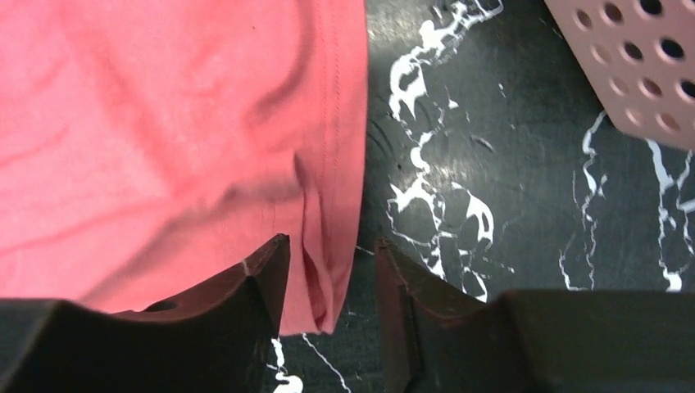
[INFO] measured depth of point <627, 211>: 17.6 cm
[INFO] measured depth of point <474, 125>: 16.3 cm
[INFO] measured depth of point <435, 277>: 9.5 cm
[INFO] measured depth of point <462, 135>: 16.4 cm
